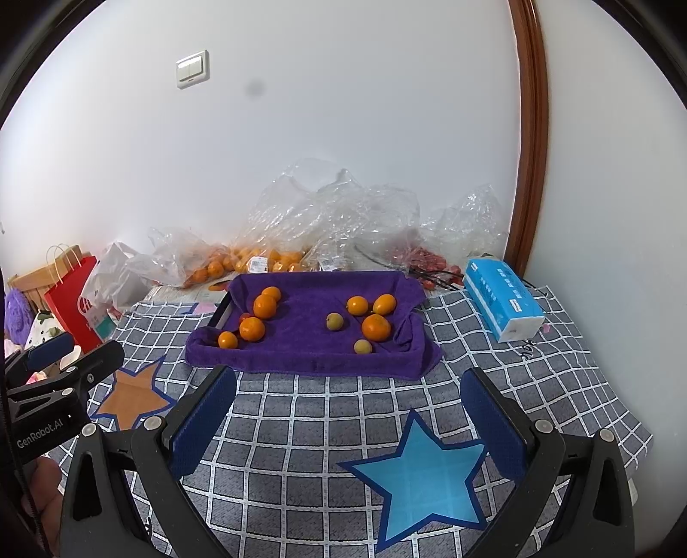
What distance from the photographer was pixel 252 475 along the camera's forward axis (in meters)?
0.22

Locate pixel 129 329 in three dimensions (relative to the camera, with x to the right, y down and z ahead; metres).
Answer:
(-0.459, 0.078, 0.411)

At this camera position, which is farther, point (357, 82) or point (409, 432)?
point (357, 82)

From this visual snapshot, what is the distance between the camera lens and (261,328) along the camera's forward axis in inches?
15.47

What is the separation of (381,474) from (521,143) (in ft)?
2.39

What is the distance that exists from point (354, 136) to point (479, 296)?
1.350 feet

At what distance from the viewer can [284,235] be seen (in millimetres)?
552

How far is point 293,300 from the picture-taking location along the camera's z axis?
1.576 feet

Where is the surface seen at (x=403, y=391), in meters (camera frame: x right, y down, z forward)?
(0.071, 0.126, 0.316)

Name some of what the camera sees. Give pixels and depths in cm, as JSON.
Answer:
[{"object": "blue tissue pack", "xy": [502, 300], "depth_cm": 35.9}, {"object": "purple towel", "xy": [309, 363], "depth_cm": 33.7}]

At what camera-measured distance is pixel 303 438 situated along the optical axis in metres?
0.27

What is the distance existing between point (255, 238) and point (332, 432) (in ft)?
1.43

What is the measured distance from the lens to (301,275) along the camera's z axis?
0.50 metres

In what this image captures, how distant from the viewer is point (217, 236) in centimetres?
62.2

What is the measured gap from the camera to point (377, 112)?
0.47 meters

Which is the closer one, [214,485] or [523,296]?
[214,485]

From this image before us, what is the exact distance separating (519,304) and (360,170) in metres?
0.42

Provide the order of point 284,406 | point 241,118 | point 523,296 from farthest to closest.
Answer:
point 241,118 > point 523,296 > point 284,406
